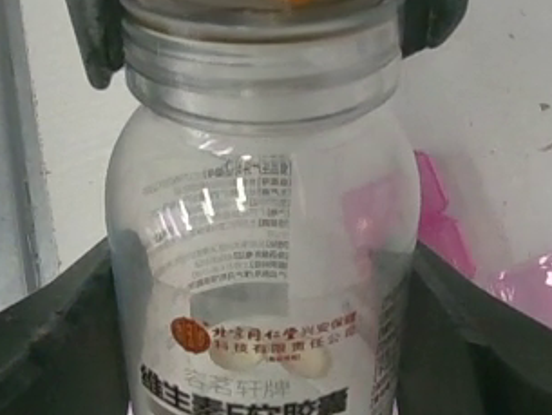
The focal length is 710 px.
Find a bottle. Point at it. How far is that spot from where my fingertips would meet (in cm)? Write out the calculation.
Where the fingertips would meet: at (265, 246), depth ~ 14.9 cm
Bottle: at (263, 185), depth ~ 9.5 cm
Ahead = object depth - fingertip depth = 9.5 - 14.9 = -5.4 cm
Right of the fingertips ~ 0.0 cm
Down from the fingertips ~ -1.5 cm
Distance = sqrt(ahead**2 + right**2 + down**2) = sqrt((-5.4)**2 + 0.0**2 + (-1.5)**2) = 5.6 cm
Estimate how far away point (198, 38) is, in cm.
8.4
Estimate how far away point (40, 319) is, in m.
0.096
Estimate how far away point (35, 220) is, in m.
0.339
